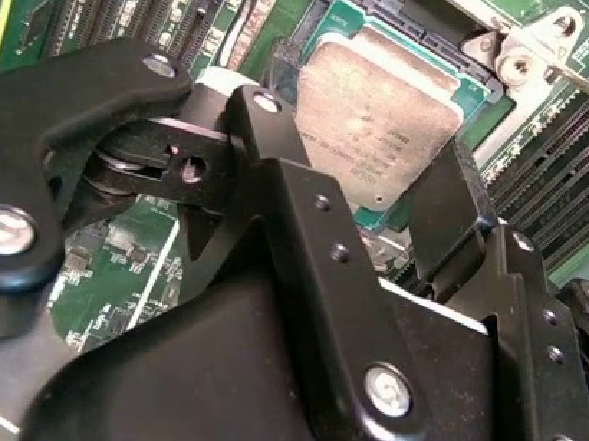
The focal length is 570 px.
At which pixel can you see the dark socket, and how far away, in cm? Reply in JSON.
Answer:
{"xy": [365, 5], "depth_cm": 13.0}

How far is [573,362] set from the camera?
0.09m

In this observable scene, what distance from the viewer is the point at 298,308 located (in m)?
0.07

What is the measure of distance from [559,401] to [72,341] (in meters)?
0.19

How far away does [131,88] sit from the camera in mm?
99

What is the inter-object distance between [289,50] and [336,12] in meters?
0.01

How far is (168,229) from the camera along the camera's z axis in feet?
0.60

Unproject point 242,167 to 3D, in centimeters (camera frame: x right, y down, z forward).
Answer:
(-0.9, -1.0, 10.5)

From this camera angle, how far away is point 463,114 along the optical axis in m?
0.14

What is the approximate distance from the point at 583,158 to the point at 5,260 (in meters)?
0.14

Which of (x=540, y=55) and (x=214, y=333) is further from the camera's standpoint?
(x=540, y=55)

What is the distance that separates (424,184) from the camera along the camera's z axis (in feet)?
0.50

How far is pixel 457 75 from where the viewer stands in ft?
0.45

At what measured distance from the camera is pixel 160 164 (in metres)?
0.11

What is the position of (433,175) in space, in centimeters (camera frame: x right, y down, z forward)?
(3.7, -1.2, 14.9)

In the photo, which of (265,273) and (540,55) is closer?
(265,273)

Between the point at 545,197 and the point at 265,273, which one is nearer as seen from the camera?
the point at 265,273

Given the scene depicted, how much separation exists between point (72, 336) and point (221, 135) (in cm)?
14.2
